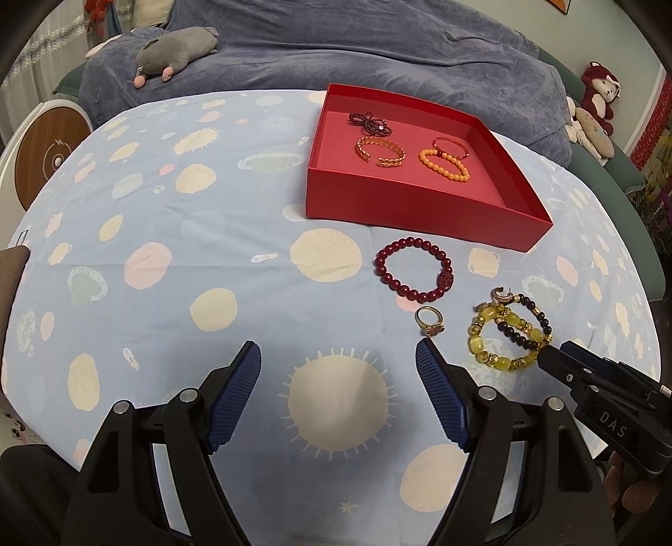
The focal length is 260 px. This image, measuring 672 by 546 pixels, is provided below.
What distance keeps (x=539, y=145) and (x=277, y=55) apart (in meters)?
1.16

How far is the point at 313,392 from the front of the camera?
143 millimetres

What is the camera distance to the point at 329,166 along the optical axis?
0.26 meters

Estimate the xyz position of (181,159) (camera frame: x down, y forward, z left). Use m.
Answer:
(-0.134, 0.246, 0.184)

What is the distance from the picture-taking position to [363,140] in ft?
0.94

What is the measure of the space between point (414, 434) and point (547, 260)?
25.1cm

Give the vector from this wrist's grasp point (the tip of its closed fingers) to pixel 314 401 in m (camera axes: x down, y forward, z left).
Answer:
(0.042, 0.009, 0.013)

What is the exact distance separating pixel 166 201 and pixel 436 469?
12.41 inches

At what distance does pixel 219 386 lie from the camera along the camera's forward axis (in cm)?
7.8

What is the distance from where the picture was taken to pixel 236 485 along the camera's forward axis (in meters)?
0.10

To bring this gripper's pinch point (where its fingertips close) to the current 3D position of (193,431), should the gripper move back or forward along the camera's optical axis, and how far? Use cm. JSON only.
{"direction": "back", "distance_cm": 7.5}

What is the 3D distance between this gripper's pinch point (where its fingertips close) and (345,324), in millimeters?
38

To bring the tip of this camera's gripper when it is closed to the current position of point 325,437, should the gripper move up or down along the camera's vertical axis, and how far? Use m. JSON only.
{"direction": "down", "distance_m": 0.061}

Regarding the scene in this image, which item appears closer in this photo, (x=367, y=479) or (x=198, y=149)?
(x=367, y=479)

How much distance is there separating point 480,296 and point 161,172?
353 mm

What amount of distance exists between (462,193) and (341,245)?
16.9 centimetres

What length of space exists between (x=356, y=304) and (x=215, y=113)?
0.37 metres

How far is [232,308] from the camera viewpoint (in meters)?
0.16

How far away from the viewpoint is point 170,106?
13.39 inches

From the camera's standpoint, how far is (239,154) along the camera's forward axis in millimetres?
255

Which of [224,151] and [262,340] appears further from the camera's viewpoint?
[224,151]

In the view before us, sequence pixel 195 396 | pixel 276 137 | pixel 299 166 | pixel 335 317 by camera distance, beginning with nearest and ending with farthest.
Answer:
pixel 195 396, pixel 335 317, pixel 299 166, pixel 276 137

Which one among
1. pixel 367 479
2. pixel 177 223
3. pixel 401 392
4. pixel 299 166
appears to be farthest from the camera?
pixel 299 166

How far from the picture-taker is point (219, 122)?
0.30 metres

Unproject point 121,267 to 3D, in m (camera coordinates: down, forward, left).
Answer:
(-0.005, 0.165, 0.186)

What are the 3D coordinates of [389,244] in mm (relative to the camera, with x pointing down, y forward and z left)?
(-24, 209, -43)

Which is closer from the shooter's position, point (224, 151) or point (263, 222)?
point (263, 222)
